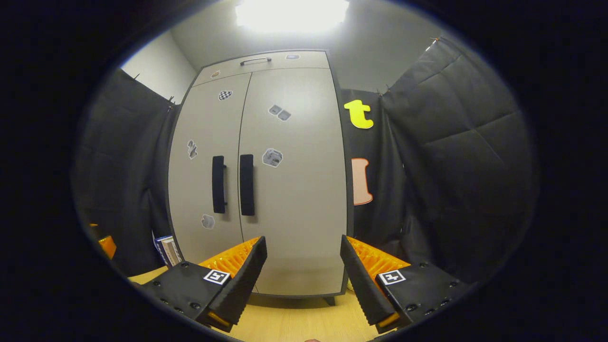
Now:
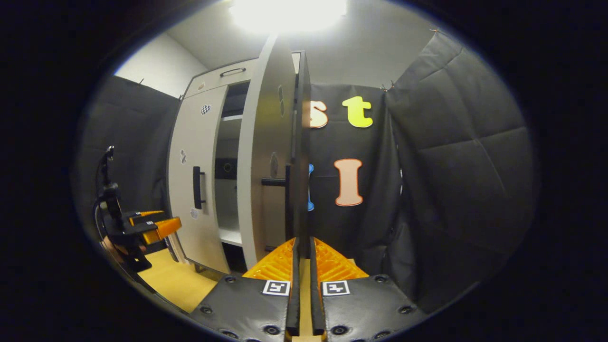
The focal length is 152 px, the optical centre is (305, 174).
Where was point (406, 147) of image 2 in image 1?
[406, 145]
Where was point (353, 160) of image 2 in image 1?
[361, 159]
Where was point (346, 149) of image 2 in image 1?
[353, 149]
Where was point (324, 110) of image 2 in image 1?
hidden
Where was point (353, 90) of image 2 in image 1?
[352, 93]
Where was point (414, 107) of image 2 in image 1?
[410, 108]
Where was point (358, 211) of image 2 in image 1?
[368, 209]
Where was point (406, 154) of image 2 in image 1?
[407, 151]
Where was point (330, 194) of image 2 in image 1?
hidden
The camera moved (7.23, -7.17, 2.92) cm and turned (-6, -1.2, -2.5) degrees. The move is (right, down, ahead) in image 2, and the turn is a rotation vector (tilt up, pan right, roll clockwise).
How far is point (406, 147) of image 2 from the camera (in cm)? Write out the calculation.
In image 1: (406, 145)
Lens distortion: too large to triangulate
Estimated depth: about 57.4 cm
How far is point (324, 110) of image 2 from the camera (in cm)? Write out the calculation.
In image 1: hidden, so can't triangulate
Estimated depth: about 72.0 cm
